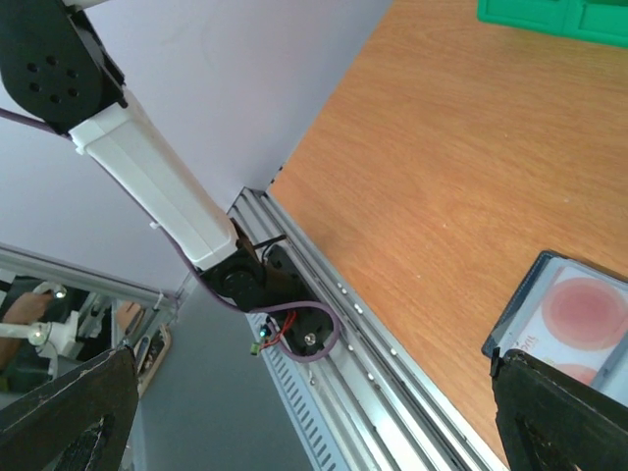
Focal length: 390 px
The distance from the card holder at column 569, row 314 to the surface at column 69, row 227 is 74.3 cm.
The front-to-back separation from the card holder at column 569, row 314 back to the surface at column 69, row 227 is 39.5 cm.
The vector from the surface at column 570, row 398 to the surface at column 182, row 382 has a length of 72.6 cm.
